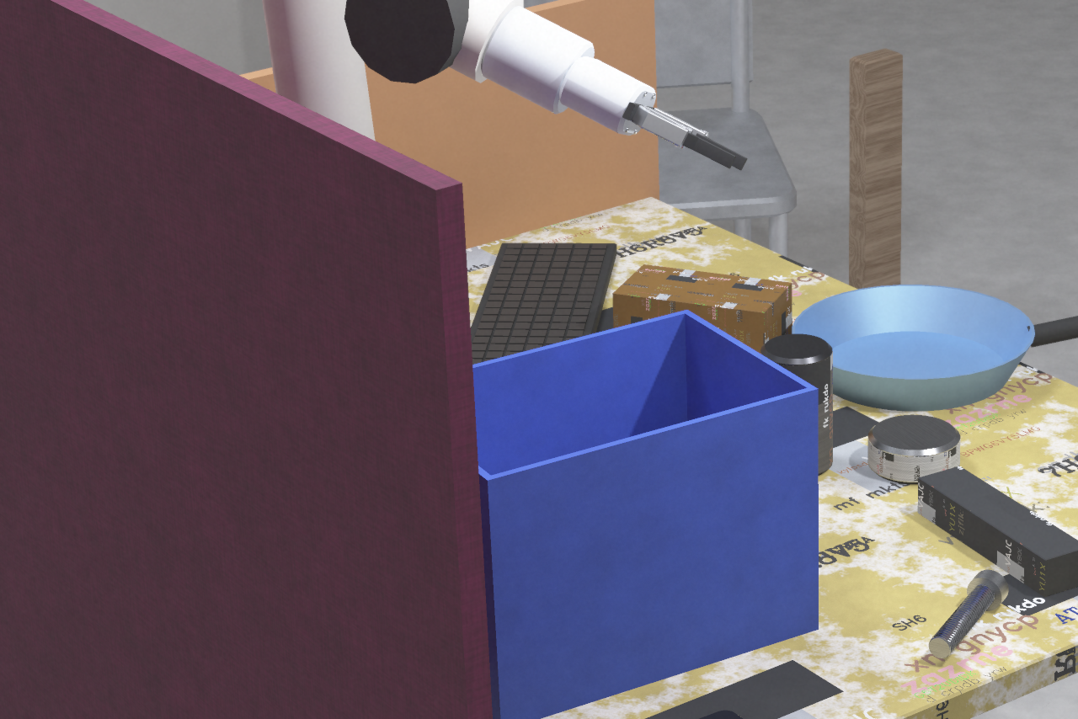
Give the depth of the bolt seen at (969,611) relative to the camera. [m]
2.31 metres
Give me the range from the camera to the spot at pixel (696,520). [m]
2.24 metres
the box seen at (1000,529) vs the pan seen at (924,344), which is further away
the pan
